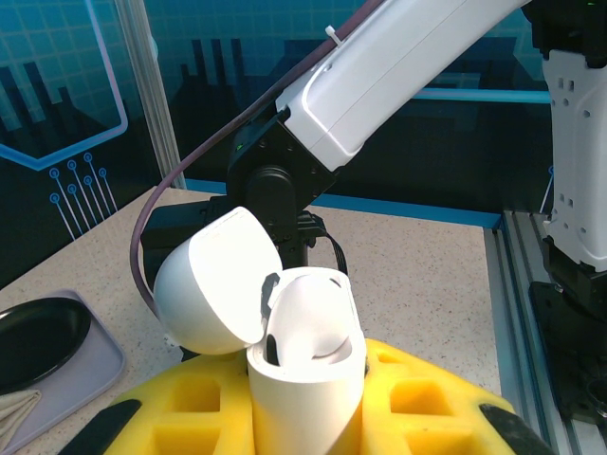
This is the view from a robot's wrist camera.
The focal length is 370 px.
Prompt: I want to know how far the white charging case near column 307, row 380 is from the camera. [cm]
Response: 5.7 cm

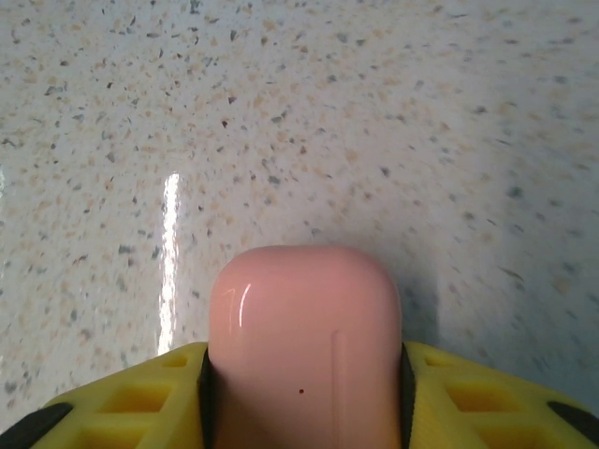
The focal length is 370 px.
Prompt: I want to know how far the surface at column 406, row 166 is from the camera. [cm]
Response: 11.4 cm

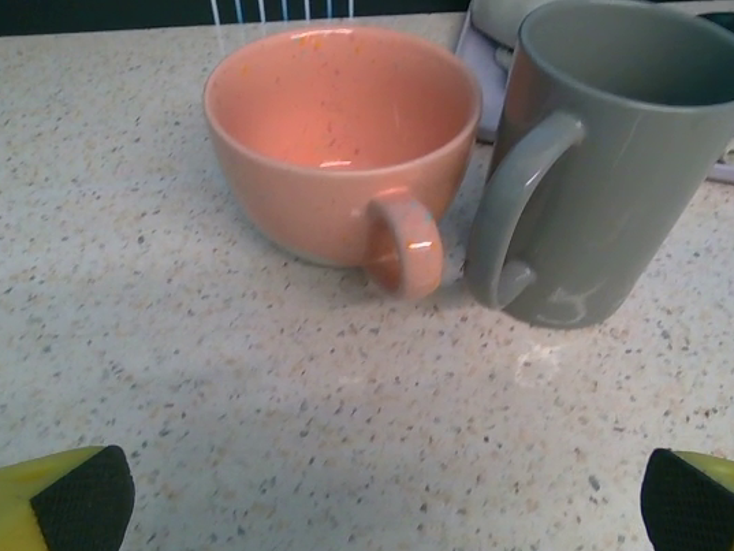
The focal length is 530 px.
Prompt: I want to know how far the surface at column 14, row 332 is from the camera. [cm]
Response: 23.3 cm

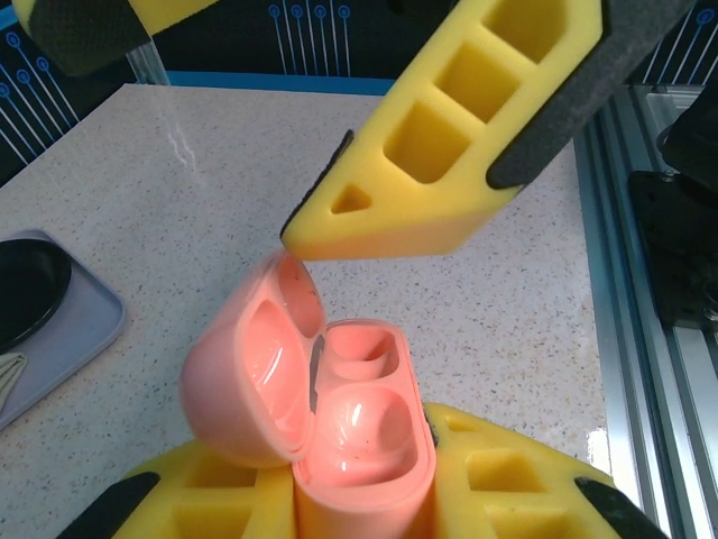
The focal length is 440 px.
Prompt: I want to know how far the salmon-pink pebble-shaped charging case near column 337, row 416 is from the camera. [cm]
Response: 7.3 cm

